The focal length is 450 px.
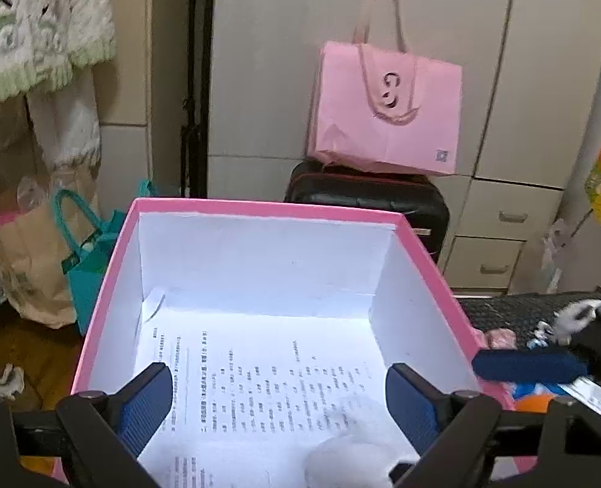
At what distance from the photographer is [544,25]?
0.939m

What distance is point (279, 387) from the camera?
0.324 meters

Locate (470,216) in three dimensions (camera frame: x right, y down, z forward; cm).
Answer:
(48.7, -8.1, 123.5)

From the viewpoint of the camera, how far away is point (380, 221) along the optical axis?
0.344 m

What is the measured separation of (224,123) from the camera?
103.2 cm

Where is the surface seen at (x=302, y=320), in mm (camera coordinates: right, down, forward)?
(2, 65, 388)

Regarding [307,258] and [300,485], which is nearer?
[300,485]

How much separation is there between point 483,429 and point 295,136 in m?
1.022

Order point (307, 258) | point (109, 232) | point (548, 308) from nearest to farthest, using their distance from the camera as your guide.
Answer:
point (307, 258) < point (548, 308) < point (109, 232)

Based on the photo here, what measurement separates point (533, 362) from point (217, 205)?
236mm

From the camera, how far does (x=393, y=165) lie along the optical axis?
0.953 m

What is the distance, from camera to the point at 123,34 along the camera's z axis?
985mm

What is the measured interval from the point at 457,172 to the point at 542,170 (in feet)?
0.935

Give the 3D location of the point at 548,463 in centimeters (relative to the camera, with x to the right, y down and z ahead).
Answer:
(4.4, 3.7, 6.3)

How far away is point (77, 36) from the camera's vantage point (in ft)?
2.707

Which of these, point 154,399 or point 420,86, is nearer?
point 154,399

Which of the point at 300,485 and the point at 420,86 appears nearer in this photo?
the point at 300,485

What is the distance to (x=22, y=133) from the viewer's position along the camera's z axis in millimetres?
1055

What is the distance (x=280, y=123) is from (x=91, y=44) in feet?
1.557

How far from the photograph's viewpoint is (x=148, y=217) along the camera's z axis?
31.9cm

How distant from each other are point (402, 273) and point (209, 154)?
0.833 metres

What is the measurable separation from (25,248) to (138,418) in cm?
95.9

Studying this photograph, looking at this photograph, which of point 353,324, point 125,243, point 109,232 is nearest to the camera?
point 125,243
